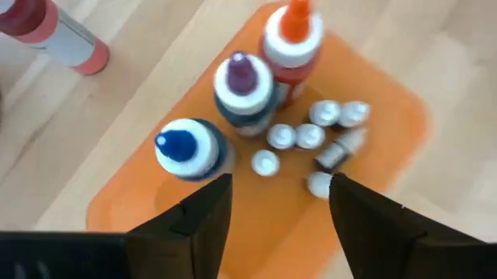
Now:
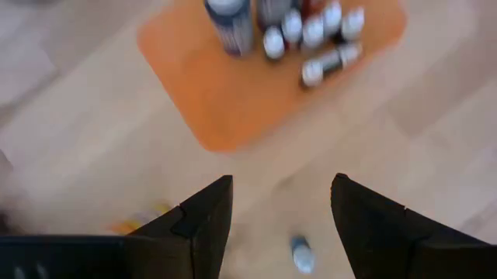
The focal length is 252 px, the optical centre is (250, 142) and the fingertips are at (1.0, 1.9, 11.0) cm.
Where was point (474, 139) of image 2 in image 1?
out of view
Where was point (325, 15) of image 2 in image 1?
[319, 118]
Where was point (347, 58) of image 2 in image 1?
[354, 146]
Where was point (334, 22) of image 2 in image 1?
[331, 121]
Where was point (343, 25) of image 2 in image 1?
[341, 118]
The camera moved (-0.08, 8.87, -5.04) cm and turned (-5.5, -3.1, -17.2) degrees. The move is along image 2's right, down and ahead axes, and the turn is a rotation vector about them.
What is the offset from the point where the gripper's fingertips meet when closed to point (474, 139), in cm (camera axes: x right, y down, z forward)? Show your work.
Match in image 1: out of view, so can't triangulate
Depth ≈ 25.3 cm
Right of the camera ≈ 22.7 cm
Down from the camera ≈ -0.3 cm
Offset = (right, down, depth) - fingertips = (22.7, -0.3, 25.3) - (1.0, 1.9, 11.0) = (21.7, -2.2, 14.3) cm
Would the fingertips close on that exact spot? no
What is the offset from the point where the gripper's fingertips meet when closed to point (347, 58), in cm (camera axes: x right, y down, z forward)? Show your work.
Match in image 1: (354, 146)
Lens distortion: small
Without the rotation = (354, 146) rotated by (5.5, 3.1, 17.2) degrees = (367, 155)
Parallax in y = 155 - 58 = 97 px
Pixels from centre = 155 - 142 = 13 px
Depth = (focal length × move down - pixels from centre × move ahead) / parallax = (252 × 8.87 - 13 × (-5.04)) / 97 = (2235.24 - (-65.52)) / 97 = 2300.76 / 97 = 23.7 cm
Right of the camera = (x - centre x) × depth / focal length = (347 - 250) × 23.7 / 252 = 9.1 cm
Down from the camera = (y - centre y) × depth / focal length = (58 - 142) × 23.7 / 252 = -7.9 cm
Offset = (right, down, depth) - fingertips = (9.1, -7.9, 23.7) - (1.0, 1.9, 11.0) = (8.1, -9.8, 12.7) cm
Would the fingertips close on that exact spot? no
